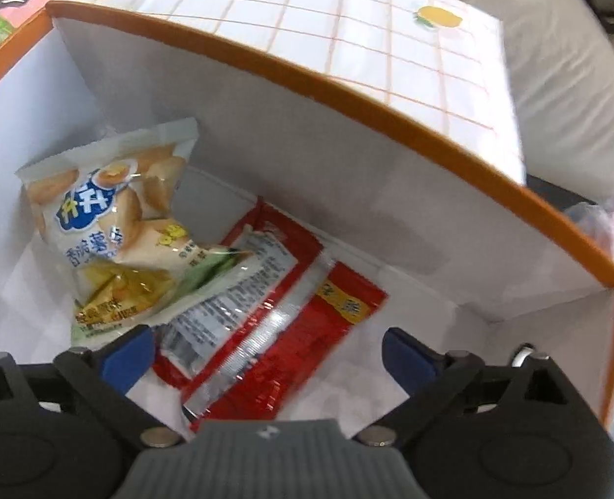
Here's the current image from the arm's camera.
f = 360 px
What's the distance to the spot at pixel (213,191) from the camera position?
8.3 in
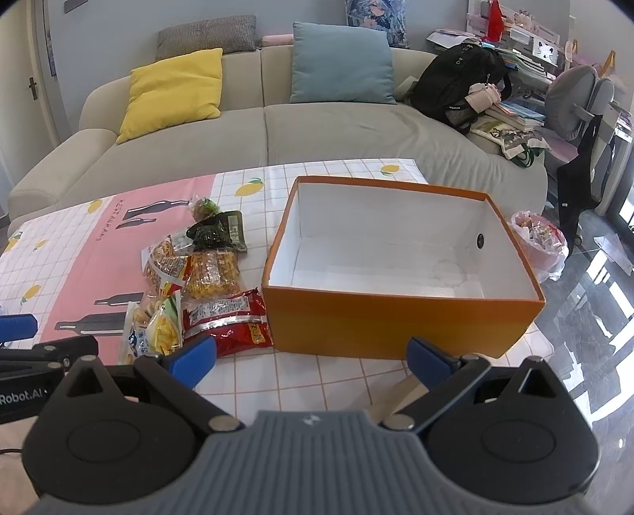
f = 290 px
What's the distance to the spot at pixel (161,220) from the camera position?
21.8 in
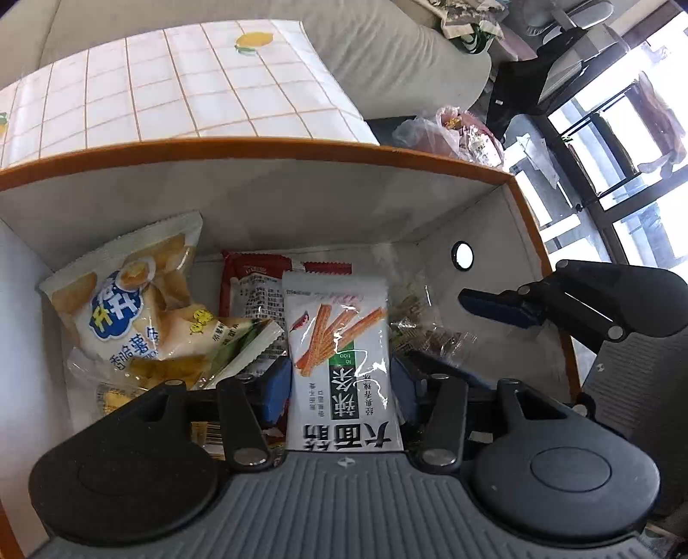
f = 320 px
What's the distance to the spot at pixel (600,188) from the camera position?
52.9 in
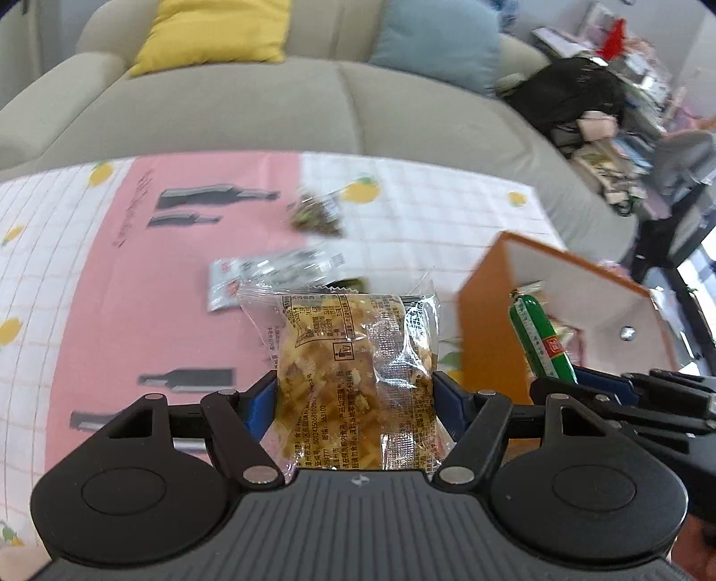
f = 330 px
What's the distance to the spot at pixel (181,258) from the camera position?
13.9 in
